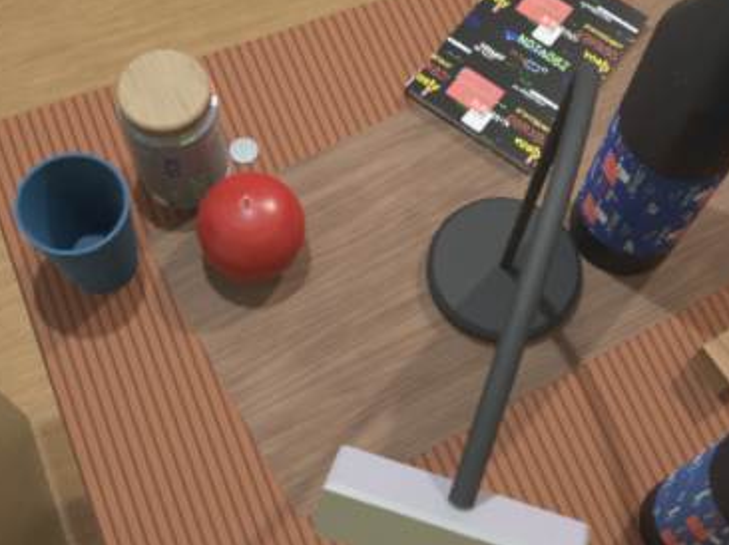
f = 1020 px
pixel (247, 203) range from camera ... 75.3 centimeters
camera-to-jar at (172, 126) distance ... 72.8 centimeters
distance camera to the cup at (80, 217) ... 80.3 centimeters
